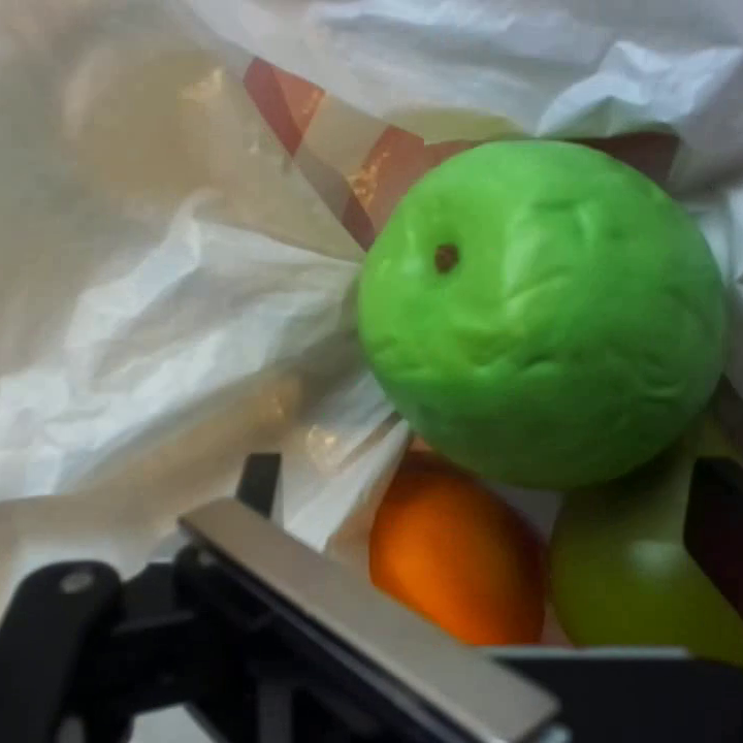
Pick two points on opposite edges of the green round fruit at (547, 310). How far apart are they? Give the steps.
True size ≈ 7.0 cm
Edge pixels: (454, 462), (635, 170)
Size in the image = √((635 − 454)² + (462 − 170)²) = 344 px
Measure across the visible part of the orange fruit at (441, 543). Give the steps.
True size ≈ 5.3 cm
Edge pixels: (379, 504), (544, 609)
Size in the image = √((544 − 379)² + (609 − 504)²) = 196 px
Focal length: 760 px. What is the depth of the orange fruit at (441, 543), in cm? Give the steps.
Depth = focal length × true size ÷ size in the image = 760 × 5.3 ÷ 196 = 20.6 cm
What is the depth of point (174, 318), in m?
0.19
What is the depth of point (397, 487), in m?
0.21
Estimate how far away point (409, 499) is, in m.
0.21
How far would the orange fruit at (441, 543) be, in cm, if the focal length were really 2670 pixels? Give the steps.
Depth = focal length × true size ÷ size in the image = 2670 × 5.3 ÷ 196 = 72.2 cm
